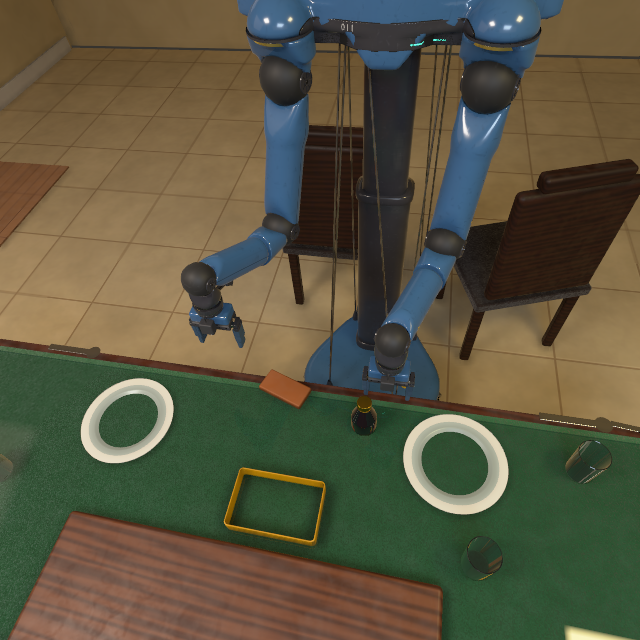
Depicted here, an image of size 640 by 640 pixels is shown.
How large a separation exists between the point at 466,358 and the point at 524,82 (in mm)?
2906

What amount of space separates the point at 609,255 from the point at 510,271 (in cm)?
129.3

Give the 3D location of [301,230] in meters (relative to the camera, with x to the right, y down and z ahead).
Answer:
(-0.083, -0.403, 2.102)

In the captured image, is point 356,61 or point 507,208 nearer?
point 507,208

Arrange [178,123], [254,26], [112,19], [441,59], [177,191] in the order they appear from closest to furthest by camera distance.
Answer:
[254,26]
[177,191]
[178,123]
[441,59]
[112,19]

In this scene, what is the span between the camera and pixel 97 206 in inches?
127.40

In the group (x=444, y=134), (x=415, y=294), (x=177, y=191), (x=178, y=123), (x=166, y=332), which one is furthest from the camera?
(x=178, y=123)

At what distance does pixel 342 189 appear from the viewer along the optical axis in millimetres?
1883

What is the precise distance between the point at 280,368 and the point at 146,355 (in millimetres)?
715

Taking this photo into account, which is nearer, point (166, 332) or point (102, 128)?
point (166, 332)

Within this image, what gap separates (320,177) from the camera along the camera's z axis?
1858 millimetres

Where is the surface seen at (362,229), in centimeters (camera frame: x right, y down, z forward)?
(13.9, -29.6, 152.5)

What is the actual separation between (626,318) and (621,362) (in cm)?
28.9

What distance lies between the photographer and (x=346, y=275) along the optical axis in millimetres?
2690

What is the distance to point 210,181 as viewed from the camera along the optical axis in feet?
10.934

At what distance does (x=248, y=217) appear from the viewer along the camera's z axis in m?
3.062

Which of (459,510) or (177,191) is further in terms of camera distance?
(177,191)

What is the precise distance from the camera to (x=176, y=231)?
3021 millimetres

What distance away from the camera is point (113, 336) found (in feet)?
8.273

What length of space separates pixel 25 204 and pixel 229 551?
3.177 meters

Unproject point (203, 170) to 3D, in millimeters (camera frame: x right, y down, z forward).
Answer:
(-853, -1095, 3422)

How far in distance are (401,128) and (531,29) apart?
430mm

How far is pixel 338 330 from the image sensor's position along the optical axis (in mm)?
2119
